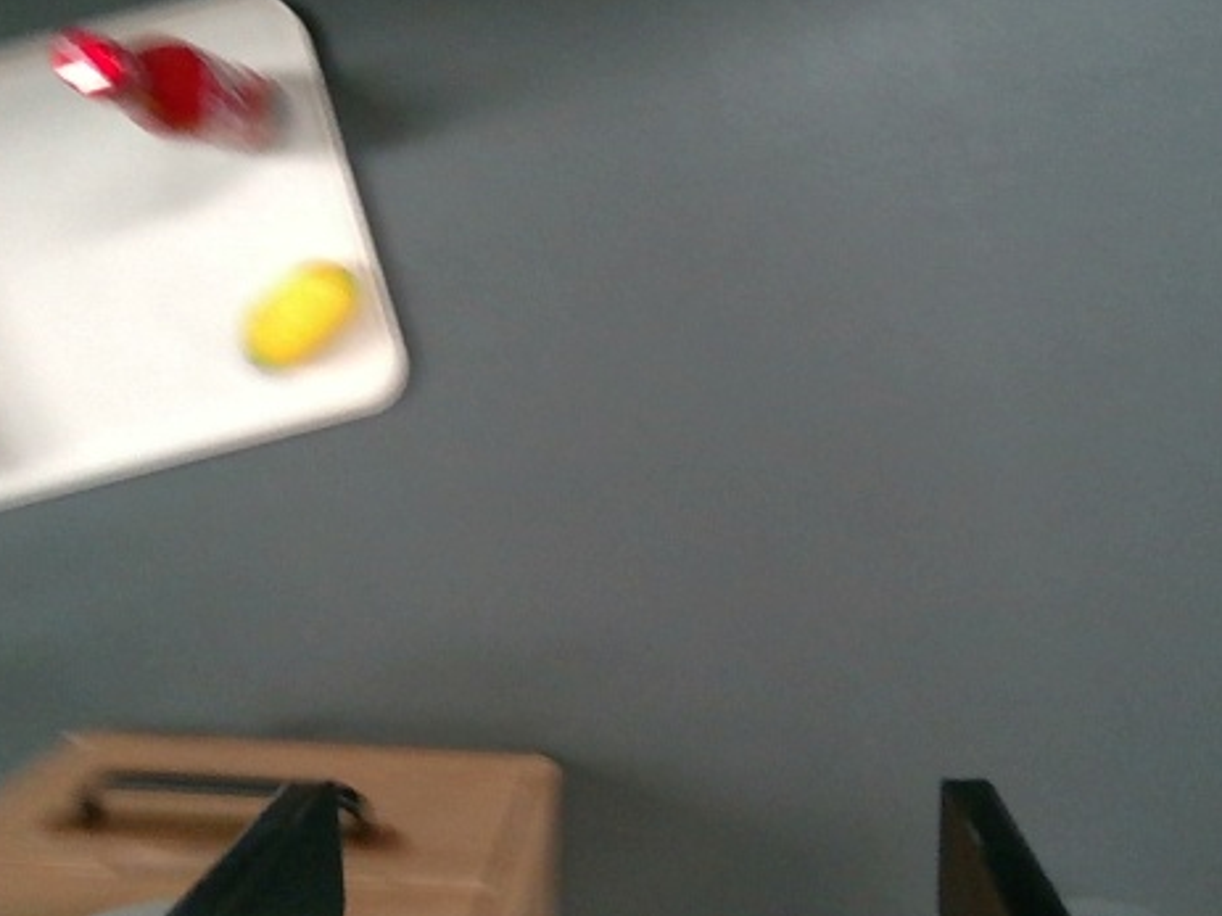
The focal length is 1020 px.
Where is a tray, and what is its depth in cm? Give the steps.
Pixel: (75, 262)
Endpoints: (29, 41), (141, 470)
Apparent span = √((141 - 29)² + (470 - 41)²) = 443 px
Physical span ≈ 27.1 cm
Distance = focal length × physical span / apparent span = 1020 × 27.1 / 443 = 62.4 cm
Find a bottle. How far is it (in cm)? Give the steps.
Pixel: (180, 91)
Endpoints: (155, 130), (171, 42)
Apparent span = √((171 - 155)² + (130 - 42)²) = 89 px
Physical span ≈ 4.6 cm
Distance = focal length × physical span / apparent span = 1020 × 4.6 / 89 = 52.7 cm
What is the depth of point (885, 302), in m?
0.662
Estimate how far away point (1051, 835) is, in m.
0.738
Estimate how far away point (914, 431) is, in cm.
67.9
